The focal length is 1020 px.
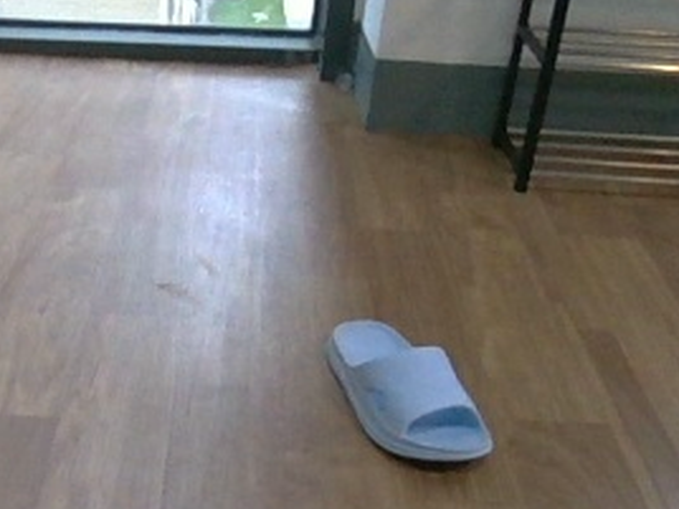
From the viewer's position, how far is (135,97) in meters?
1.730

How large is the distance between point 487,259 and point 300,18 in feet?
2.772

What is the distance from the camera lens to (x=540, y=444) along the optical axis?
0.947 metres

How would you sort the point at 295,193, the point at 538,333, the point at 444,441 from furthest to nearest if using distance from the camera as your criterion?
the point at 295,193 > the point at 538,333 > the point at 444,441

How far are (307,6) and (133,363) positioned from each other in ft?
3.645

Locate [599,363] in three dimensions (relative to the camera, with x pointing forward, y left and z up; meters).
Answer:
(1.083, -0.261, -0.114)

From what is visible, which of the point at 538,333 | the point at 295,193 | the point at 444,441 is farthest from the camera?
the point at 295,193

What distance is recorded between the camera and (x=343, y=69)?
1853 millimetres

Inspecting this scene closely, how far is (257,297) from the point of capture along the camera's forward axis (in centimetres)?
114.8

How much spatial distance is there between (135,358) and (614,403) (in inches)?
18.45

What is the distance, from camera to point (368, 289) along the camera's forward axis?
1192 mm

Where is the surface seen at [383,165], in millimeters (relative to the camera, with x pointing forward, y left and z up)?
(1535, -61, 128)

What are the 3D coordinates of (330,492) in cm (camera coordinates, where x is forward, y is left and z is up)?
(85.0, 0.7, -20.1)

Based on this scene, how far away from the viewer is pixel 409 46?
156.9 centimetres

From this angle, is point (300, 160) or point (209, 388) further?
point (300, 160)

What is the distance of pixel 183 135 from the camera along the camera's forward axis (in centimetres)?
159.7

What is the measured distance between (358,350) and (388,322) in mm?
123

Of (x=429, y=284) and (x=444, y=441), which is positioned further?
(x=429, y=284)

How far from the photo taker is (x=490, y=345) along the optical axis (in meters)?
1.096

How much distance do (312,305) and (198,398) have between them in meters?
0.233

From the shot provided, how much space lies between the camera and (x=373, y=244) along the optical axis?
4.256ft

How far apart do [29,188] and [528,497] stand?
32.18 inches
